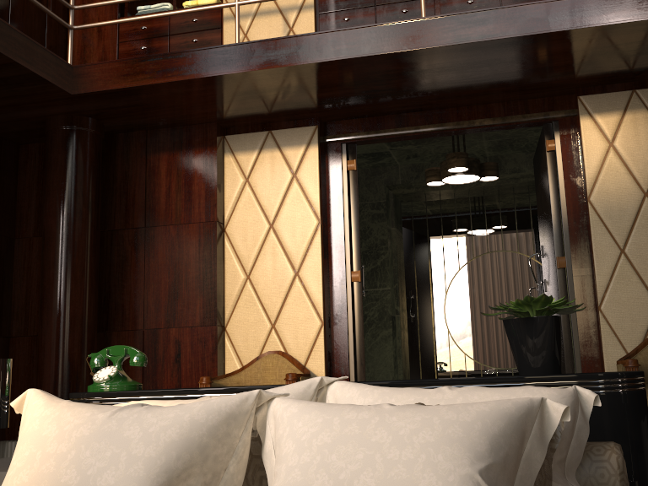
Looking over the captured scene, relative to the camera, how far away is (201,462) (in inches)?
50.7

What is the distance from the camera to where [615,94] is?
4012 mm

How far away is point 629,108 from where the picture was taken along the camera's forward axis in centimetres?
398

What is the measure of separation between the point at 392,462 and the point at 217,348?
326 cm

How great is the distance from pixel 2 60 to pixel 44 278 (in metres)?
1.24

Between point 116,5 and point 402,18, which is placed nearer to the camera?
point 402,18

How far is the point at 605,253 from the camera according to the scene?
154 inches

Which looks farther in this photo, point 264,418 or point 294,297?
point 294,297

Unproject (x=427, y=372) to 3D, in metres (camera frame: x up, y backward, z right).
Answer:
(-1.03, -5.94, 0.82)

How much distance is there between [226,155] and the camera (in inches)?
180

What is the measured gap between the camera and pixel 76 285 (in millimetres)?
4219

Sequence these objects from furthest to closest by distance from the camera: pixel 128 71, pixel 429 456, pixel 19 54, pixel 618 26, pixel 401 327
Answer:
pixel 401 327 > pixel 128 71 > pixel 19 54 > pixel 618 26 > pixel 429 456

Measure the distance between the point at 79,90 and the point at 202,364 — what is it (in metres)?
1.65

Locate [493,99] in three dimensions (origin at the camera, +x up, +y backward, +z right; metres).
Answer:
(0.83, -4.25, 0.97)

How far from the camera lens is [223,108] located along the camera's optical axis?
430 centimetres

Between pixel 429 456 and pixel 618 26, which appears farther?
pixel 618 26

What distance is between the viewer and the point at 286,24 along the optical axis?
4612mm

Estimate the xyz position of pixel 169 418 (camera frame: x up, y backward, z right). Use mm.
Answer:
(-303, -1317, -267)

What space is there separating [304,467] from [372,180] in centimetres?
490

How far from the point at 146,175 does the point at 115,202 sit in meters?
0.25

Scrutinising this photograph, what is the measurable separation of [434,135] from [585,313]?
1350mm

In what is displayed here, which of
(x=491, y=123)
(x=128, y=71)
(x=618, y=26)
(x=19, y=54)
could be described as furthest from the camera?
(x=491, y=123)

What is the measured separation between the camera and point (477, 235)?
600cm
